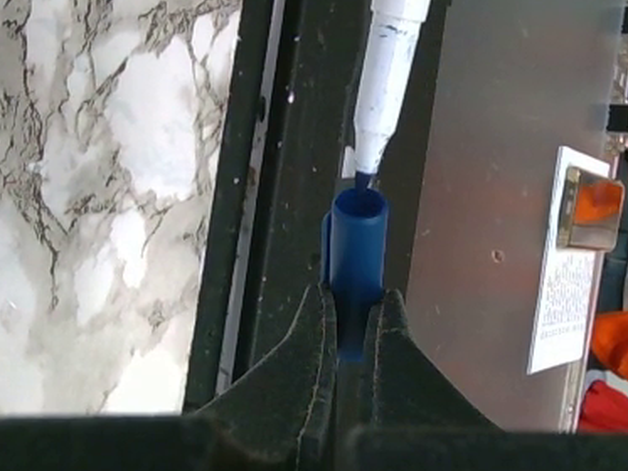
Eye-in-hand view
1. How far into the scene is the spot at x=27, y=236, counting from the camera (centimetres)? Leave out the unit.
20.9
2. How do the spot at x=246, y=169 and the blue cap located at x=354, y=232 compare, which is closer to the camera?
blue cap located at x=354, y=232
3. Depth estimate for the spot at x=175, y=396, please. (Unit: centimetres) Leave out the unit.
26.5
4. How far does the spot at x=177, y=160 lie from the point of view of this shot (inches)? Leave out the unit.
9.8
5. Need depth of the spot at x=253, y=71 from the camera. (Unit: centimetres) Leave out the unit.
27.6
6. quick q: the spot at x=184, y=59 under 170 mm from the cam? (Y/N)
N.
